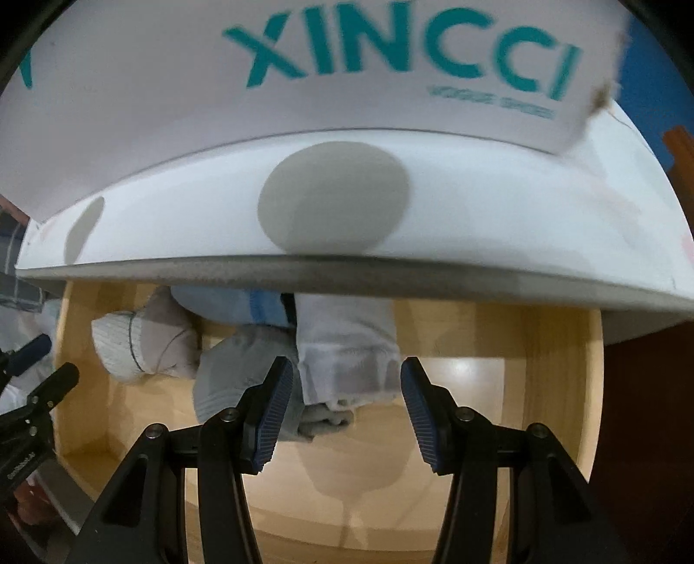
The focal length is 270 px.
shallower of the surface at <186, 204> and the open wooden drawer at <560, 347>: the surface at <186, 204>
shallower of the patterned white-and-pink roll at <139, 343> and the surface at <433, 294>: the surface at <433, 294>
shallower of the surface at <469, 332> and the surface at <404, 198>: the surface at <404, 198>
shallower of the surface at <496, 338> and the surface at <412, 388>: the surface at <412, 388>
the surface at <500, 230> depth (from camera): 6.1 cm
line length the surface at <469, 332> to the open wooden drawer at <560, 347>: 8.2 cm
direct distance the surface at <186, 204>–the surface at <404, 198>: 7.1 cm
